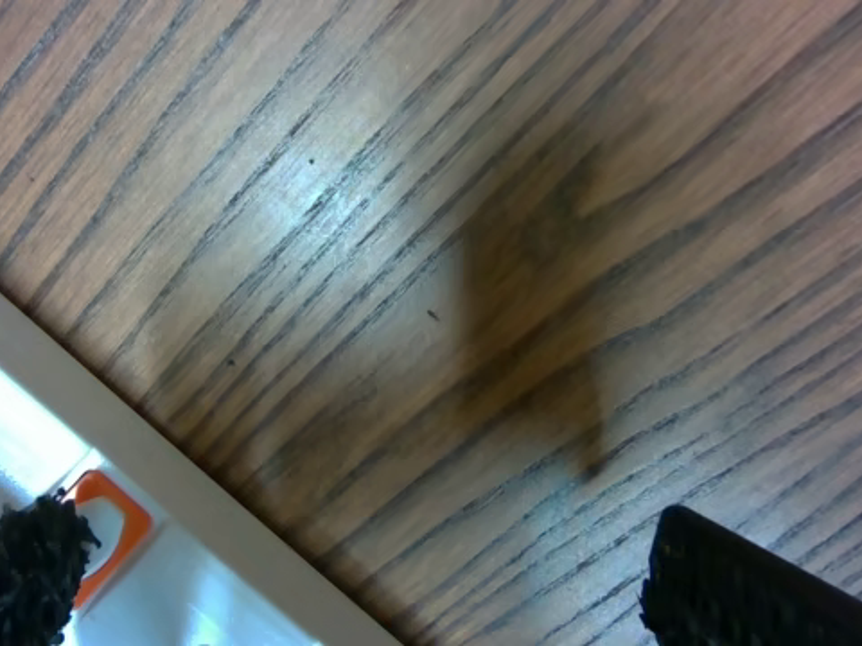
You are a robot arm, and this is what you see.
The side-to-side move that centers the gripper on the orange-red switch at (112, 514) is 4.5cm left.
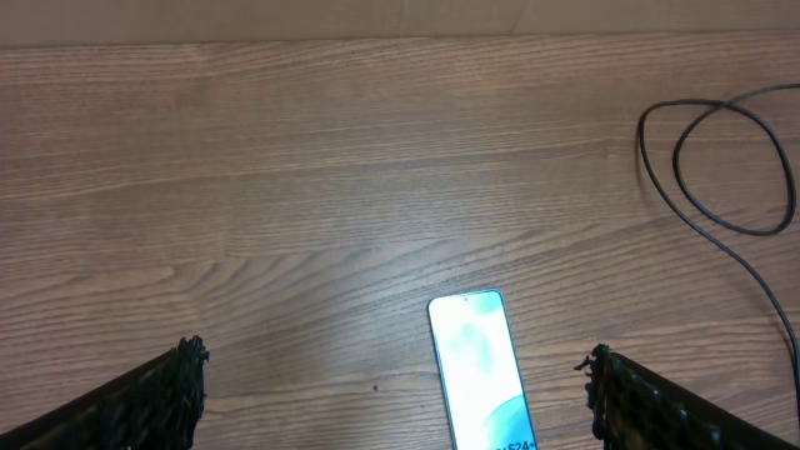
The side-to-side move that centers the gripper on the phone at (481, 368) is 7.6cm right.
